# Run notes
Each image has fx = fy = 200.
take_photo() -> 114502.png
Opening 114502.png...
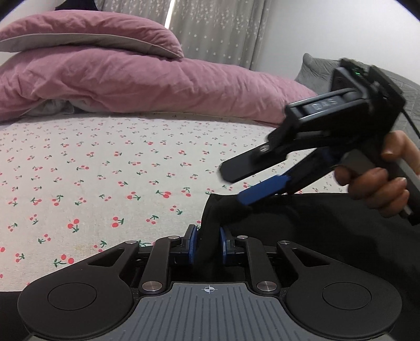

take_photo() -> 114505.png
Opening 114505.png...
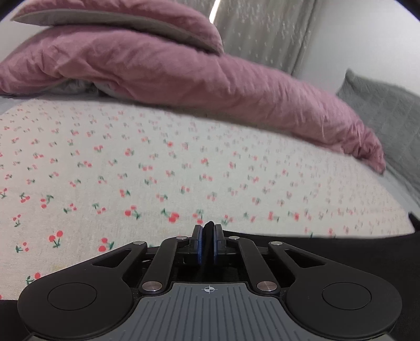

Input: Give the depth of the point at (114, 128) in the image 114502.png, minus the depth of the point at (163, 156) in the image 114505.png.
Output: 9.5 cm
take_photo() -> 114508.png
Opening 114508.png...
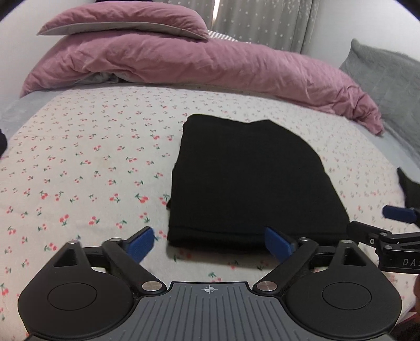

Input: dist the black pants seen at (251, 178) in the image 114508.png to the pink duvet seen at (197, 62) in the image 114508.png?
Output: 46.9 cm
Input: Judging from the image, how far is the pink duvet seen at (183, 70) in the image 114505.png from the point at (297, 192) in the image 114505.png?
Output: 34.0 cm
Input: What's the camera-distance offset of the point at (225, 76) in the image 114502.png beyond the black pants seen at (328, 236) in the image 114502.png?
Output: 35.4 cm
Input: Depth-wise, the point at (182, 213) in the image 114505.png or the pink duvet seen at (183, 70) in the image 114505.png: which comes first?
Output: the point at (182, 213) in the image 114505.png
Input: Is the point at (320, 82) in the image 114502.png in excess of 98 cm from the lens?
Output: yep
